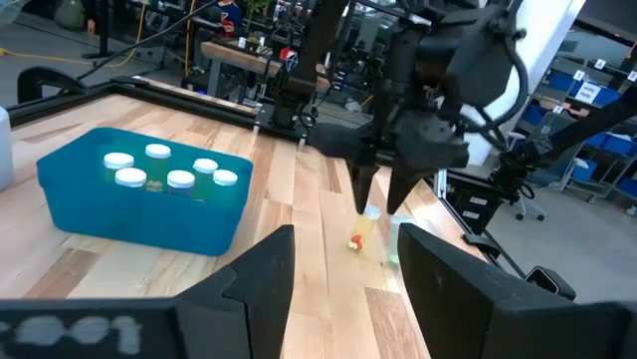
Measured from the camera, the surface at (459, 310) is 69 mm away.
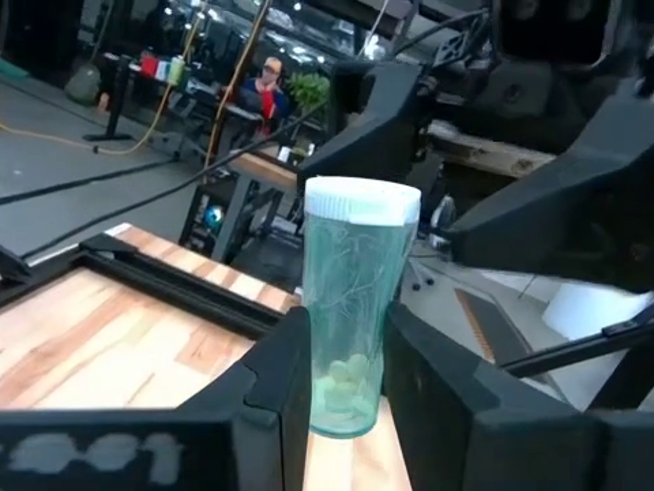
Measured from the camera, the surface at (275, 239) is 3378 mm away.
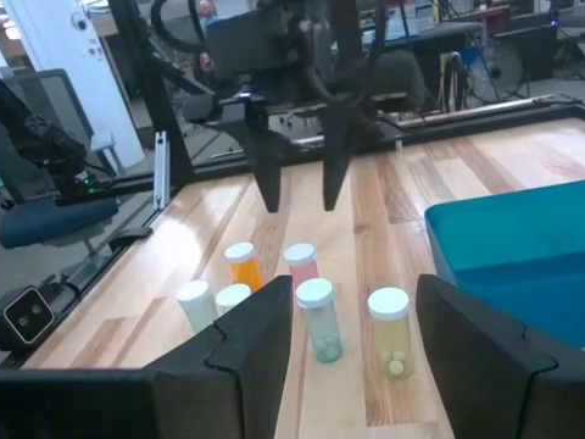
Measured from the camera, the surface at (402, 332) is 252 mm away.
